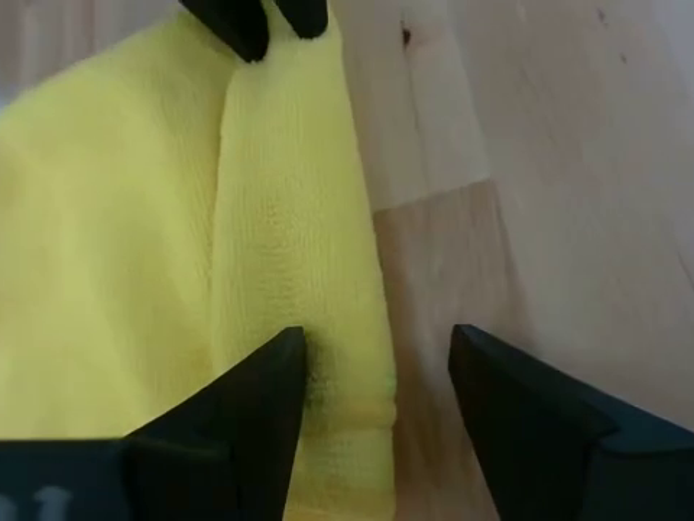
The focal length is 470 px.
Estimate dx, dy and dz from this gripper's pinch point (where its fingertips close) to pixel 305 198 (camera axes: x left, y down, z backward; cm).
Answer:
(1.7, -3.5, -0.5)

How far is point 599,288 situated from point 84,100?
156mm

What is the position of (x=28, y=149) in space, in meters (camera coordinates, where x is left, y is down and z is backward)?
(0.109, -0.038, -0.155)

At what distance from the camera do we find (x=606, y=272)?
0.338ft

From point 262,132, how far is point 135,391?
0.077 metres

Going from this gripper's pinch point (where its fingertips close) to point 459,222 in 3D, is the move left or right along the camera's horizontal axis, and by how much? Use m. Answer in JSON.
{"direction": "right", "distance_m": 0.021}

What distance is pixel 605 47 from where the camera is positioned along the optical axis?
0.375 ft

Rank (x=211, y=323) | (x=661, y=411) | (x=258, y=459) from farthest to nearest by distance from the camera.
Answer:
(x=211, y=323)
(x=661, y=411)
(x=258, y=459)

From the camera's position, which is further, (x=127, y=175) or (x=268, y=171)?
(x=127, y=175)

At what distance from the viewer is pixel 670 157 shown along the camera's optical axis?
0.104 m

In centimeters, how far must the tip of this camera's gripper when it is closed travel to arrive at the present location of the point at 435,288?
2.1

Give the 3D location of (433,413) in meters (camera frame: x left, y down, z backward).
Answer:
(-0.020, 0.036, -0.110)

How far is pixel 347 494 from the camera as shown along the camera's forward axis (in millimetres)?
102

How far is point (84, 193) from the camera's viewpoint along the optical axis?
0.473 feet

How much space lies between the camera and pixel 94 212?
0.140 metres

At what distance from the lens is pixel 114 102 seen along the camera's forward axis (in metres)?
0.140

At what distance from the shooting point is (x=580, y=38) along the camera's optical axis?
11.7cm

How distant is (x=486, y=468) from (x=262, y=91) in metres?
0.106

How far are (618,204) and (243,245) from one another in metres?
0.087

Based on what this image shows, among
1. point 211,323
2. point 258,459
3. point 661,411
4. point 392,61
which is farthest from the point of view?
point 392,61

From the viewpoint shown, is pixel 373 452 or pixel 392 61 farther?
pixel 392 61

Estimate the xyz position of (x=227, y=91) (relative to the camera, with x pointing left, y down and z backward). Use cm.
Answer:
(3.5, -4.9, -13.5)

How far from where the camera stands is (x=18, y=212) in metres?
0.156

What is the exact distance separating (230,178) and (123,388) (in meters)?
0.064

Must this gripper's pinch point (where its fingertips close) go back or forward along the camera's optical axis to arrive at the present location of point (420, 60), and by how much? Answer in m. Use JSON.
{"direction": "forward", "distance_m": 0.022}
